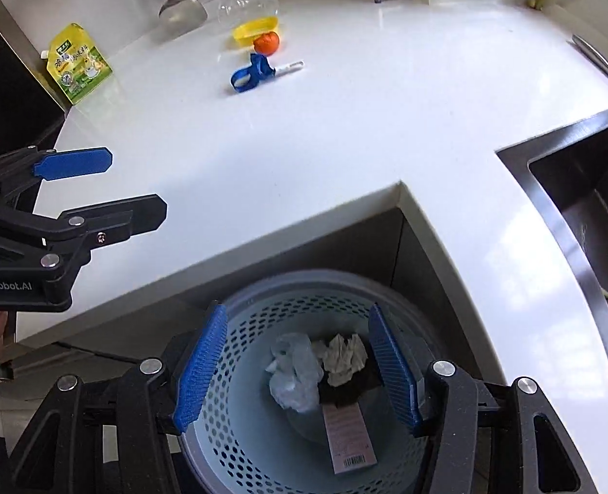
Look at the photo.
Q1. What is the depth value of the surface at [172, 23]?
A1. 43.2 centimeters

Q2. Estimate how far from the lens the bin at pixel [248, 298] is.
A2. 27.7 centimeters

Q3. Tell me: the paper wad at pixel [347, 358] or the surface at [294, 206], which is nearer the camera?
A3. the surface at [294, 206]

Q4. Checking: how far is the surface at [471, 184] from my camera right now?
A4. 20.3 centimeters

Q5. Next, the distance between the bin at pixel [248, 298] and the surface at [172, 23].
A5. 56.6 centimeters

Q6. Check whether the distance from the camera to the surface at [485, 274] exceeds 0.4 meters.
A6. no

